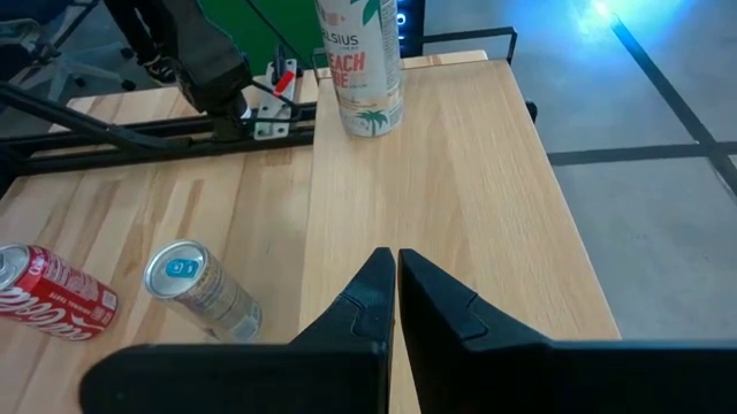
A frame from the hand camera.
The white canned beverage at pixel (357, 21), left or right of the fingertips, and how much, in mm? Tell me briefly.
It's 17 mm left.
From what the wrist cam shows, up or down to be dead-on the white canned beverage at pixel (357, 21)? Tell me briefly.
Camera frame says up.
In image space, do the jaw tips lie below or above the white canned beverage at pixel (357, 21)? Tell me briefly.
The jaw tips appear below the white canned beverage at pixel (357, 21) in the image.
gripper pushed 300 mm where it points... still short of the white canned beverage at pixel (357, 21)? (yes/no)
No.
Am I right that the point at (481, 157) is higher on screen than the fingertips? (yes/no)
Yes.
